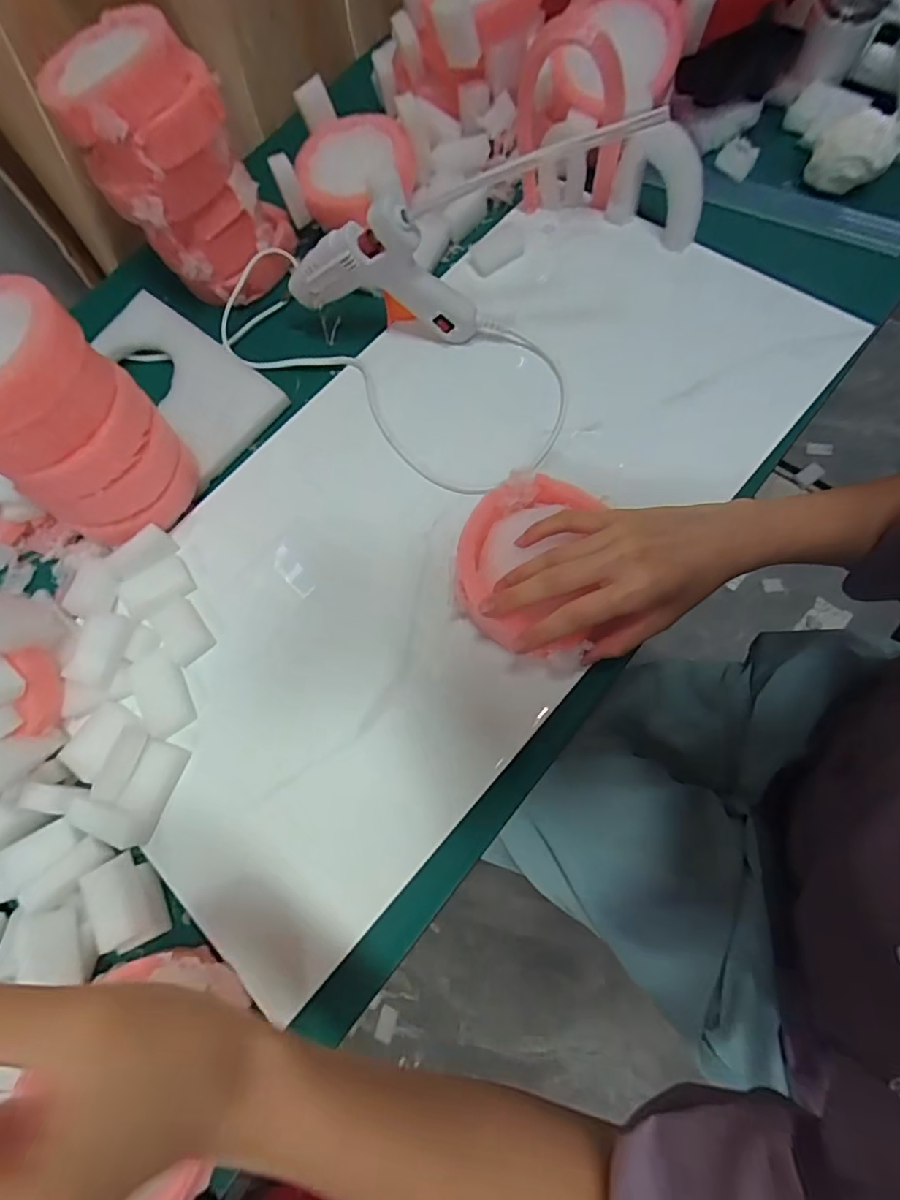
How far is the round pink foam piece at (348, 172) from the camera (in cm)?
47.9
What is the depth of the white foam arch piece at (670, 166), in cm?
42.9
